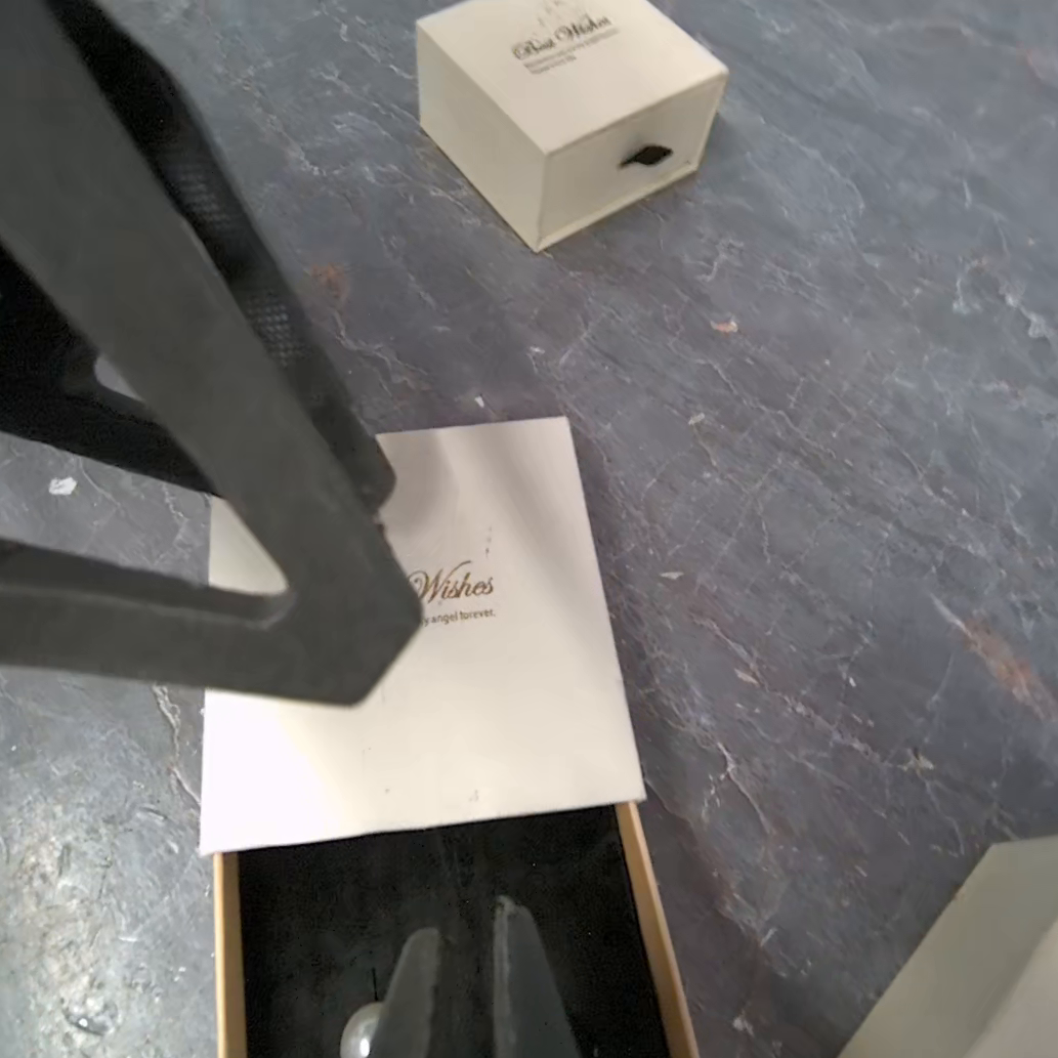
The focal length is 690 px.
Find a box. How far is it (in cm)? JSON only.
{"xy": [567, 95], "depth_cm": 22.7}
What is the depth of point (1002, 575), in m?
0.202
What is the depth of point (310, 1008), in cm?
13.9
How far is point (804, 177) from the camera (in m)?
0.266
